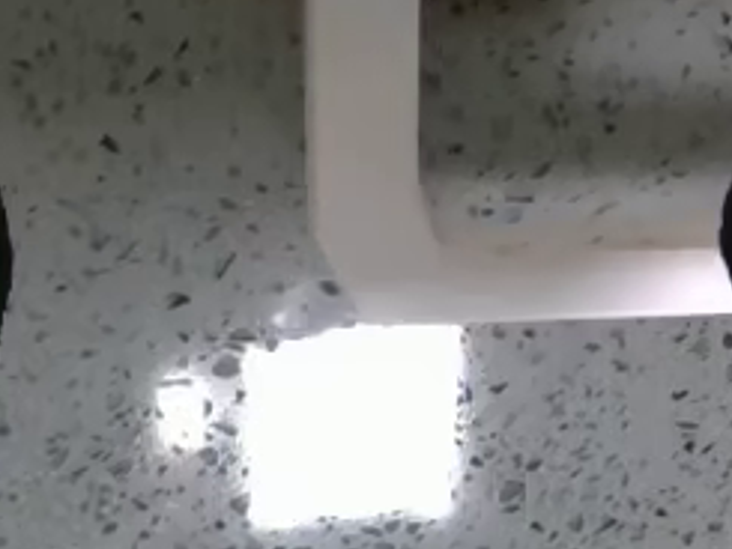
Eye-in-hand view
Query: Is the spot at (x=377, y=320) farther from the camera than the spot at (x=64, y=123), or is it the other way around?
Result: Looks like the spot at (x=64, y=123).
Query: Is the spot at (x=437, y=496) farther from the camera than the spot at (x=31, y=46), or is it the other way around?
Result: Looks like the spot at (x=437, y=496).
Query: How far off is the spot at (x=679, y=126) from whoever took this picture?
Result: It's roughly 183 mm from the lens.
Query: What distance is the spot at (x=721, y=132) from the camera at?
Result: Its depth is about 184 mm.
